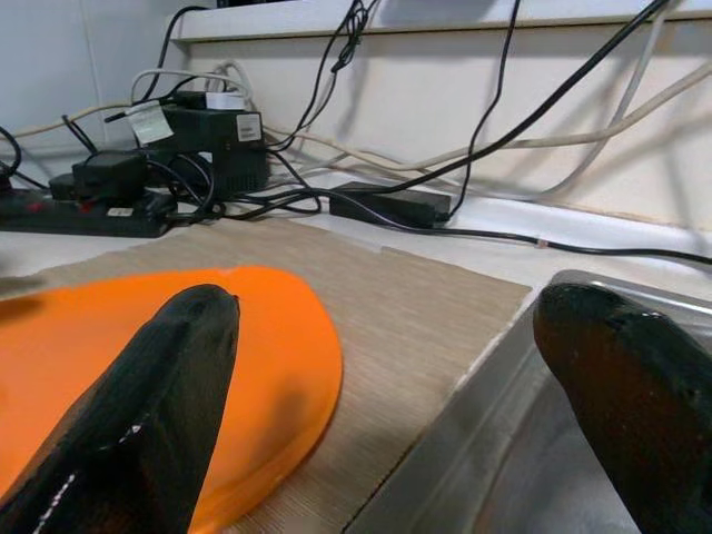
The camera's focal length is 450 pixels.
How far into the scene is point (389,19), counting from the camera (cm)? It's about 47.0 centimetres away.
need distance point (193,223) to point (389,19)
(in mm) 306 millimetres or so.
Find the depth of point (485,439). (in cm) The camera is 20.4 centimetres from point (485,439).
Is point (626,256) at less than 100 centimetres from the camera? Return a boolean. True
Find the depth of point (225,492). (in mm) I'd say 165 millimetres.
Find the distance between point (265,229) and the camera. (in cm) 47.5 centimetres, roughly.
